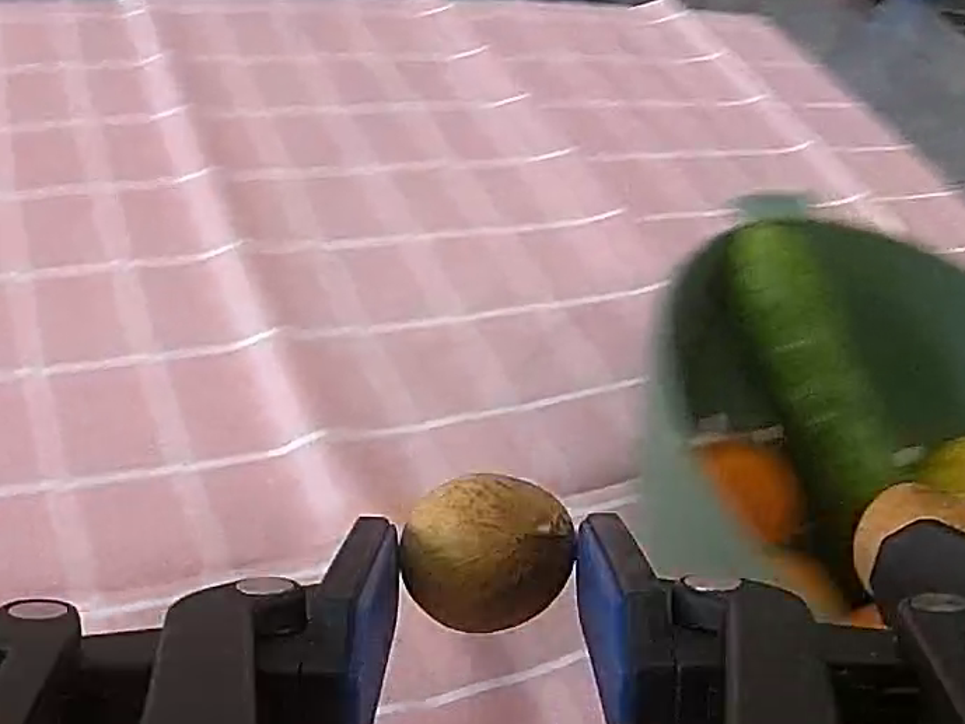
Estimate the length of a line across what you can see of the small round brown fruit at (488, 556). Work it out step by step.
True size ≈ 2.4 cm
Endpoints: (488, 474), (488, 633)
Size in the image = 633 - 474 = 159 px
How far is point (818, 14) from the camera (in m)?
1.975
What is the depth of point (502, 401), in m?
0.362
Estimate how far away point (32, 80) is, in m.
0.433
